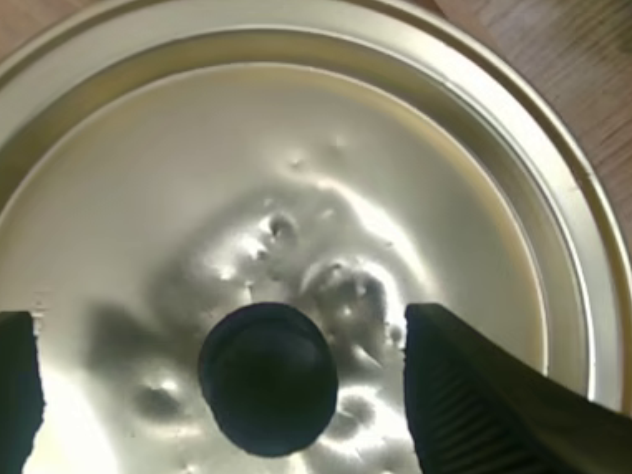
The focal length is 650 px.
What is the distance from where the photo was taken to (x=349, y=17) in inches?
5.60

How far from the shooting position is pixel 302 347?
117 mm

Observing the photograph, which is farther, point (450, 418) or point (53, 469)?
point (53, 469)

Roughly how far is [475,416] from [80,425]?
0.089 m

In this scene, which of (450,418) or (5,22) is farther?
(5,22)

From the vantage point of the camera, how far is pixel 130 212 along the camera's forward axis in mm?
142

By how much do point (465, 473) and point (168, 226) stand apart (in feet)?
0.264

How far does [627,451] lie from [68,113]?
0.399 ft

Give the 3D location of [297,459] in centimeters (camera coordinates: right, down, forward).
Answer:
(-0.4, 4.8, 14.1)

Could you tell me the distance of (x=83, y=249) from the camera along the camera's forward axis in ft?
0.463

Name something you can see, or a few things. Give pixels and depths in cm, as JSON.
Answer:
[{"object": "black knob", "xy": [269, 378], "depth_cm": 11.6}]

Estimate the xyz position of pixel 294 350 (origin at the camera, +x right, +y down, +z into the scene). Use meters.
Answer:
(-0.004, 0.020, 0.117)

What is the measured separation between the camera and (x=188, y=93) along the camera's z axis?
5.65 inches

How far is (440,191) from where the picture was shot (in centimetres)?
15.1

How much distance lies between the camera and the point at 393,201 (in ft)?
0.486

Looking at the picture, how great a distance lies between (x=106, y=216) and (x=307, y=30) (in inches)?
2.40

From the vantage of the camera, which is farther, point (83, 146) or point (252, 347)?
point (83, 146)

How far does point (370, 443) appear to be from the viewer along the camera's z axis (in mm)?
143
